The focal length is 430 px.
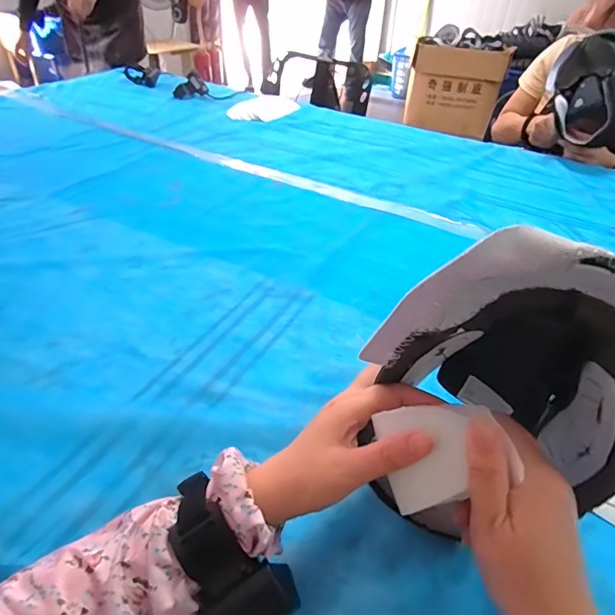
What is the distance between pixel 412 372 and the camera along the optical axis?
0.298m

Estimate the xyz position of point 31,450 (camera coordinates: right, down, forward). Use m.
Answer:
(-0.257, 0.134, 0.403)

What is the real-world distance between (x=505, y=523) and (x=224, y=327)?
1.254 feet

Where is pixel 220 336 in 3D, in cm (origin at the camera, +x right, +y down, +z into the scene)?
(-10.6, 3.6, 52.4)

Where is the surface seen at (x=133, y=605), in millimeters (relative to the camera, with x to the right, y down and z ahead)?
(-107, 184, 267)

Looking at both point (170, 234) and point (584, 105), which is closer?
point (170, 234)

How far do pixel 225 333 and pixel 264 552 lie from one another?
29.1 cm

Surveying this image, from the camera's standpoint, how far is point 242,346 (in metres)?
0.513

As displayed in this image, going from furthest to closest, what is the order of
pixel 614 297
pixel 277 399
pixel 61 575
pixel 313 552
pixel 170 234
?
1. pixel 170 234
2. pixel 277 399
3. pixel 313 552
4. pixel 61 575
5. pixel 614 297

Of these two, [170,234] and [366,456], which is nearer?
[366,456]

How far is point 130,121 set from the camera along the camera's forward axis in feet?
3.736

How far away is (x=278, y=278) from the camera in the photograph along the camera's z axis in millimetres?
616

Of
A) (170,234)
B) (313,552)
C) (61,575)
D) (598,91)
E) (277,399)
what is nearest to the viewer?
(61,575)

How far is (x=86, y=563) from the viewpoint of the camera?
10.84 inches

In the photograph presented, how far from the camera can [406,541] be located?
352 millimetres

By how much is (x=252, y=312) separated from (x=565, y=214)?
25.20 inches

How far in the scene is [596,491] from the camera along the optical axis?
27.5 cm

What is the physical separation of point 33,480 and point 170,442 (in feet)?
0.387

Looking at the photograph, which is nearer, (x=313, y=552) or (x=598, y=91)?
(x=313, y=552)

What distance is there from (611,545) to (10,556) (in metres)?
0.484

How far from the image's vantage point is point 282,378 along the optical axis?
18.85 inches

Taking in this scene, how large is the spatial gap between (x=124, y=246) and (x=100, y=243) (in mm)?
41

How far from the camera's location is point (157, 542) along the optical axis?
10.73 inches
